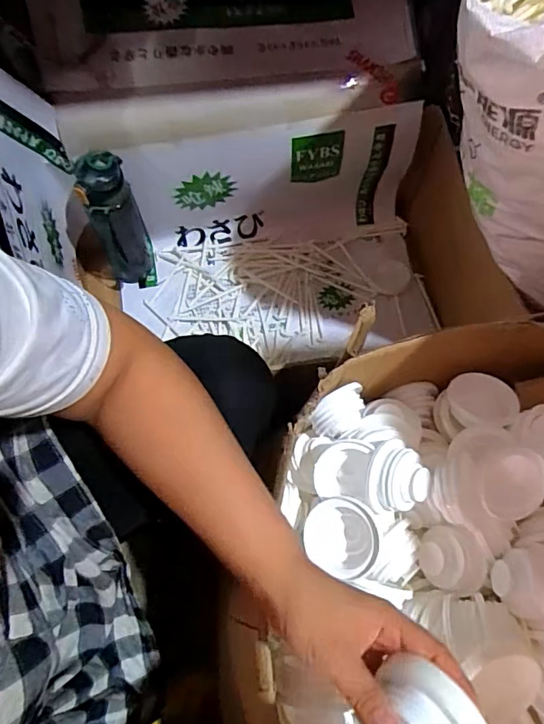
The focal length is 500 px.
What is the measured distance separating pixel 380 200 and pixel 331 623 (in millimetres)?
803

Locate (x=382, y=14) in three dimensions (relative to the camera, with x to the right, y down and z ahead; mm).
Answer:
(163, -516, 740)

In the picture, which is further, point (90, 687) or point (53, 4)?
point (53, 4)

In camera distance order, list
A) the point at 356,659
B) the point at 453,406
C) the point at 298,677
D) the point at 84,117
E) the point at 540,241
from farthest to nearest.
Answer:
1. the point at 84,117
2. the point at 540,241
3. the point at 453,406
4. the point at 298,677
5. the point at 356,659

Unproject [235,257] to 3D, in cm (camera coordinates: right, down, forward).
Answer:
(-7.0, -19.7, 94.3)

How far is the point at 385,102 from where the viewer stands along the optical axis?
77.0 cm

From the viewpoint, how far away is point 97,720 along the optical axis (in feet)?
1.54

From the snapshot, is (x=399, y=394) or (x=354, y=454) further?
(x=399, y=394)

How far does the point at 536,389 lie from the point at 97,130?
0.68 meters

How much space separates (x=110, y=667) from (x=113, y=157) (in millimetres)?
653

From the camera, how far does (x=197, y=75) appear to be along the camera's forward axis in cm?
72.0

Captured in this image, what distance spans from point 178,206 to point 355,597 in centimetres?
71.4

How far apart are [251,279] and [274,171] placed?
0.20 m

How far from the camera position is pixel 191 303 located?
92.1 centimetres

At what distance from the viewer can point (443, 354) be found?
542 millimetres

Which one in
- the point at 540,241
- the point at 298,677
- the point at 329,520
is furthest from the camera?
the point at 540,241

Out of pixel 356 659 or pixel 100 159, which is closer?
pixel 356 659

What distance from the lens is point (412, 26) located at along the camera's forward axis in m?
0.76

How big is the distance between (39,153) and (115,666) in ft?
2.22

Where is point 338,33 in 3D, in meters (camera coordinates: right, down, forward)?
(0.099, -0.488, 0.740)

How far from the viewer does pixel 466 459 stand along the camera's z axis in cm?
50.4

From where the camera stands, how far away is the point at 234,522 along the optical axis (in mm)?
352

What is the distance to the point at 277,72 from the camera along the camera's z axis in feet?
2.38
